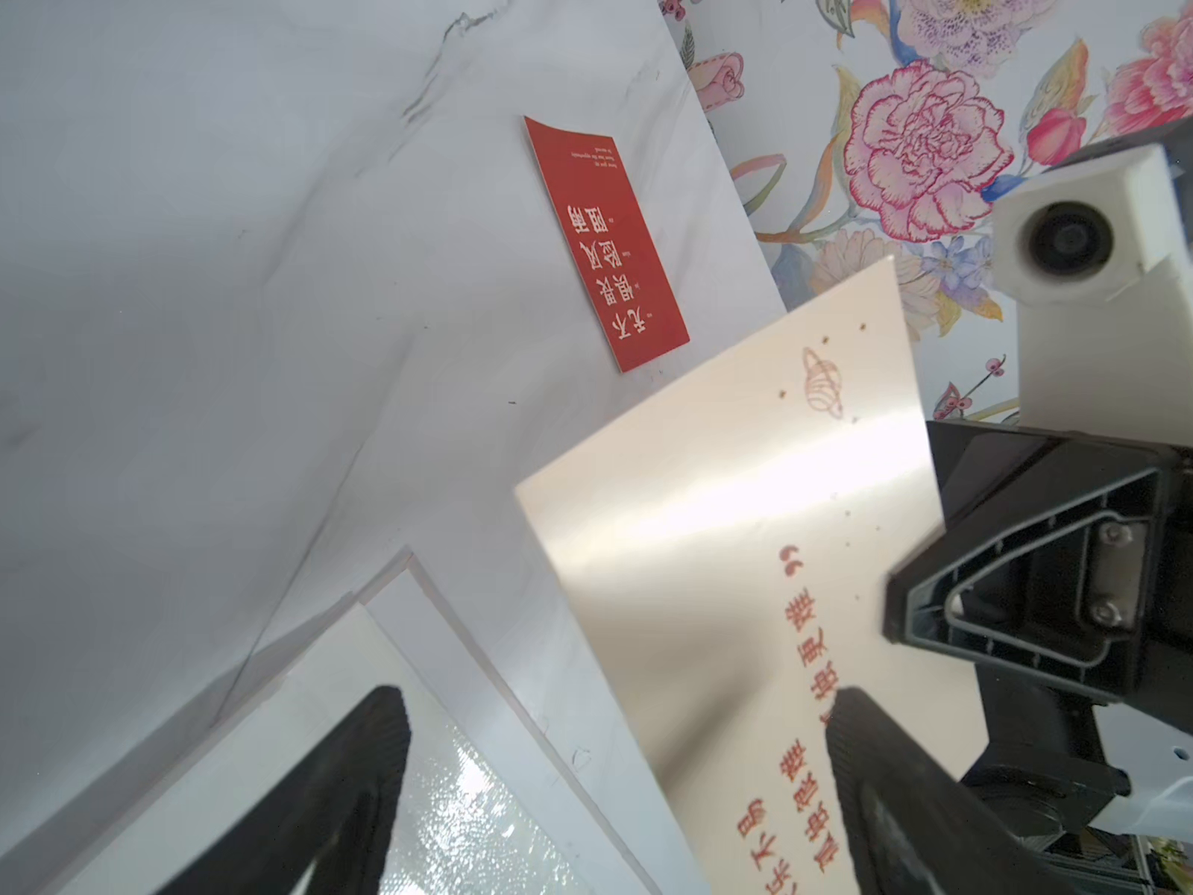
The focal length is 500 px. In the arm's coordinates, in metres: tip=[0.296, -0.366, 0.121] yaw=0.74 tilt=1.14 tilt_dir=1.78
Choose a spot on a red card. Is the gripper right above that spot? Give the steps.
Red card: at (587, 181)
Spot straight below the gripper: (633, 720)
Gap right in the image ≈ 0.067 m (measured parallel to the ground, though from here the point appears left of the landing spot)
Gap up in the image ≈ 0.275 m
Image right, in the arm's axes = (cos(yaw), sin(yaw)) = (cos(0.74), sin(0.74)) = (0.738, 0.674)
Image up, in the arm's axes = (-sin(yaw), cos(yaw)) = (-0.674, 0.738)
Move = gap right · image right + gap up · image up = 0.067 · (0.738, 0.674) + 0.275 · (-0.674, 0.738) = (-0.136, 0.248) m
Goal = tip + move = (0.296, -0.366) + (-0.136, 0.248) = (0.160, -0.118) m
Length of the move = √((-0.136)² + 0.248²) = 0.283 m
Lined up (within 0.02 m)? 0.283 ≥ 0.02, so no
